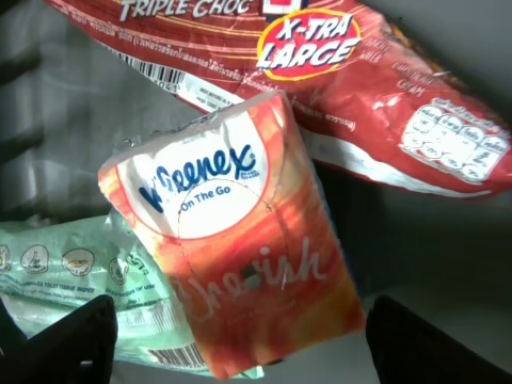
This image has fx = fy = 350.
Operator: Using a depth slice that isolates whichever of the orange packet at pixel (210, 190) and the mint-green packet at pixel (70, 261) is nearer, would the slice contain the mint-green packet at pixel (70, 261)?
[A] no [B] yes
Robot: [A]
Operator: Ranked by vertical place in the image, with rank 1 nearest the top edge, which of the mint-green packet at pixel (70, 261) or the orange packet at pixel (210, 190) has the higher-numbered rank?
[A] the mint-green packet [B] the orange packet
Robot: [A]
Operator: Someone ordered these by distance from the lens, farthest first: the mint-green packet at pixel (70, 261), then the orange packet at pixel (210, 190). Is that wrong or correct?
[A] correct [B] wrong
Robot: [A]
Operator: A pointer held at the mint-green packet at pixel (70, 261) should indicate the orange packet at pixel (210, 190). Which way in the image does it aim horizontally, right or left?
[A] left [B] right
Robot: [B]
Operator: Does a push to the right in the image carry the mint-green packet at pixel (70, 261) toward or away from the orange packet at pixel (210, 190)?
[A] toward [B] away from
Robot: [A]
